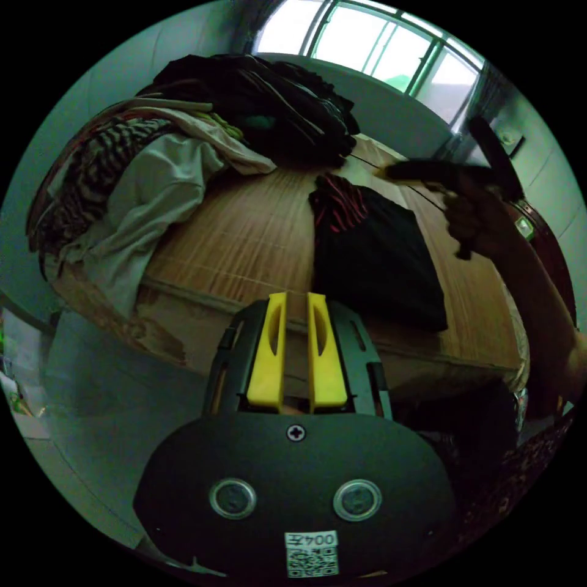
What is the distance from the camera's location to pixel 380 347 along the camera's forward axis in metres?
0.213

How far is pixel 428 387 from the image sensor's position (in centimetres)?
21.7

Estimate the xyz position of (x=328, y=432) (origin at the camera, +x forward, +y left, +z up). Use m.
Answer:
(0.045, -0.011, -0.043)

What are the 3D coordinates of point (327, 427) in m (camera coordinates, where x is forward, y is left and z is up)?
(0.046, -0.011, -0.042)

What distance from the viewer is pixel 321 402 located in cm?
6.1

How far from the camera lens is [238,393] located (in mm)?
61

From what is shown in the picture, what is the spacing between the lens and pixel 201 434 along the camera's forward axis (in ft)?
0.137

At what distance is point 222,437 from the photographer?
0.042 metres

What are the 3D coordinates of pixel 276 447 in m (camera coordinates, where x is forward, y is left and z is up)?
(0.041, 0.006, -0.046)

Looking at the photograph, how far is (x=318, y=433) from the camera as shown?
4.5cm

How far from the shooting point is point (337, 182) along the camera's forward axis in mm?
309

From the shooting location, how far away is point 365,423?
47 millimetres
